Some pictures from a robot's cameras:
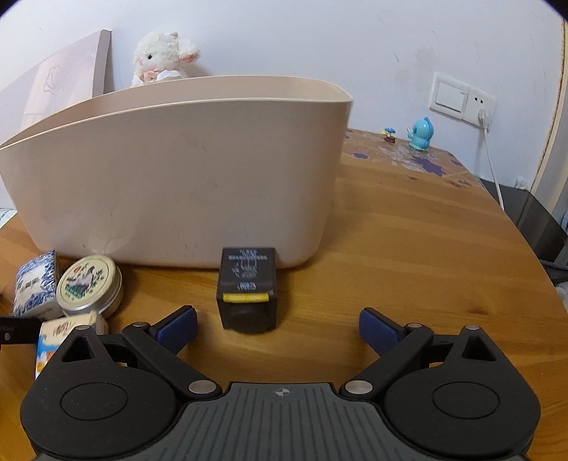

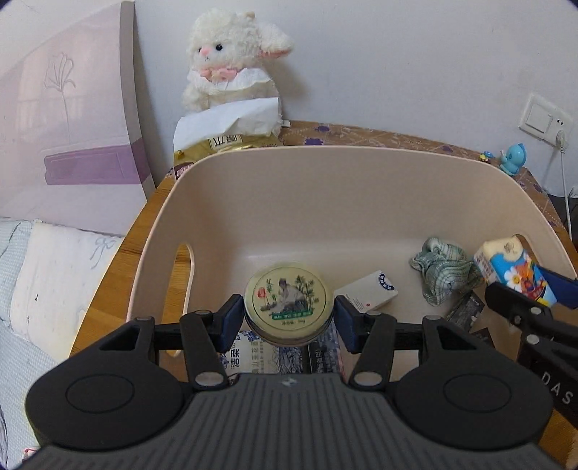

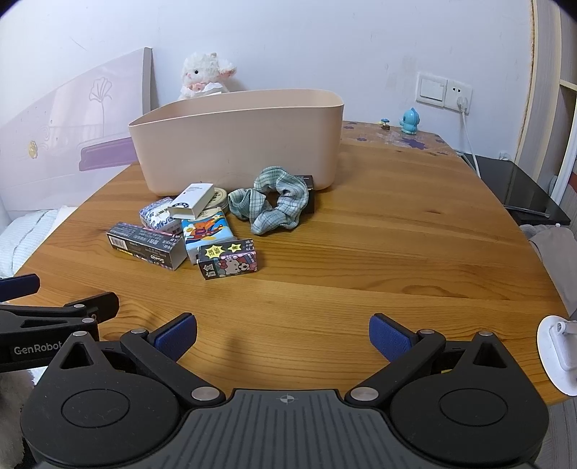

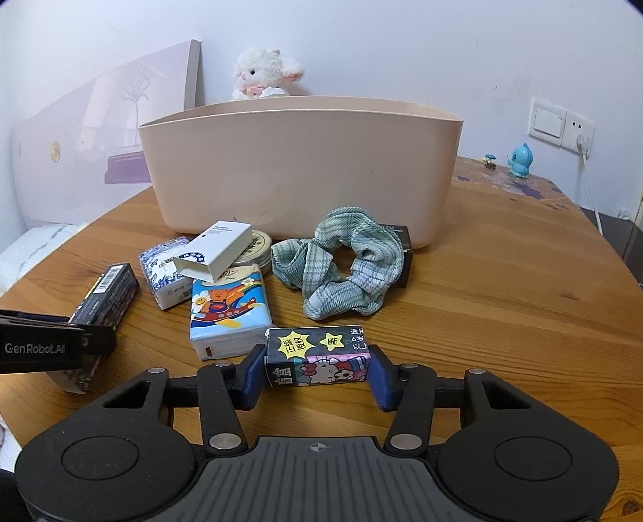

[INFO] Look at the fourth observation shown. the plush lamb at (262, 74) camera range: 524 mm
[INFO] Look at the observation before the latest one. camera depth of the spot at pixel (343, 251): 263 mm
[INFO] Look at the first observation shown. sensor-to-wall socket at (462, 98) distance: 412 mm
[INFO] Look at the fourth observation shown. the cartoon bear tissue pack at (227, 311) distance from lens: 169 mm
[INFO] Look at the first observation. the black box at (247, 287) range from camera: 136 mm
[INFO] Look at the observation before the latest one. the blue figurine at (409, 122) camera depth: 588 mm
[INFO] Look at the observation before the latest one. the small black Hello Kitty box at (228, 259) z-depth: 228 mm
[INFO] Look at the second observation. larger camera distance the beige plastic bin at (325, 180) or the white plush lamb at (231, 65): the white plush lamb
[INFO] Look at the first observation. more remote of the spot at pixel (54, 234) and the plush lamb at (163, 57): the plush lamb at (163, 57)
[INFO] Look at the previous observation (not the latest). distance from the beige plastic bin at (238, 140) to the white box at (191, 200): 87 mm
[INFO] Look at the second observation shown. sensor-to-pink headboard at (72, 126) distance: 408 mm
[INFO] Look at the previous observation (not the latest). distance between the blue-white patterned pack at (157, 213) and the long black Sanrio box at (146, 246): 62 mm
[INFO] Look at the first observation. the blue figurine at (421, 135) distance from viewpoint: 442 mm
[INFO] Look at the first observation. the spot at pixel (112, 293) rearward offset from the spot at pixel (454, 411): 103 mm
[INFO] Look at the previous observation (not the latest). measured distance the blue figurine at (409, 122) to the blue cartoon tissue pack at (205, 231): 609 mm
